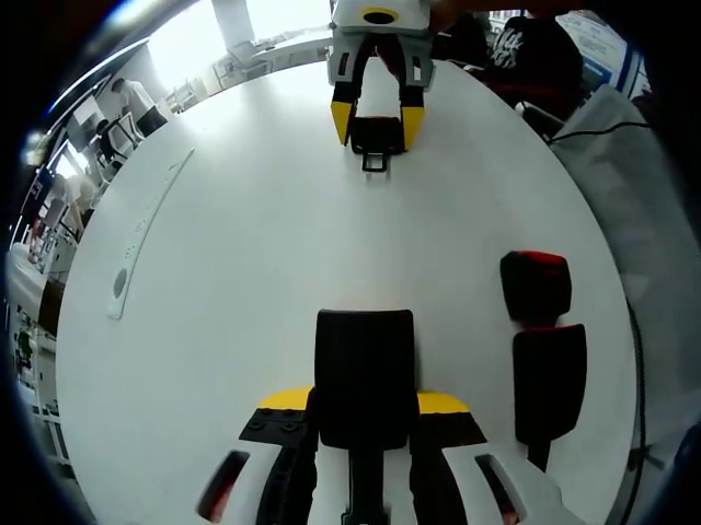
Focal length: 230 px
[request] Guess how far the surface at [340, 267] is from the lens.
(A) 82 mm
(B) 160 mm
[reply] (B) 160 mm
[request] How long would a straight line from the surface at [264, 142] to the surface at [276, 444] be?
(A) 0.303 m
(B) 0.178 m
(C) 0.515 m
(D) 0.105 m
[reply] (A) 0.303 m
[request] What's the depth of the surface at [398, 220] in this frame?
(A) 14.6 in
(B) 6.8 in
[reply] (B) 6.8 in
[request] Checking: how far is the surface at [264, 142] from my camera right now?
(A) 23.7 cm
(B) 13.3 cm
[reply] (A) 23.7 cm
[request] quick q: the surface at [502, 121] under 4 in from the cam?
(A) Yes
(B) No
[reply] (B) No
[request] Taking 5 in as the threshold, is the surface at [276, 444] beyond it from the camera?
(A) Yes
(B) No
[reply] (B) No
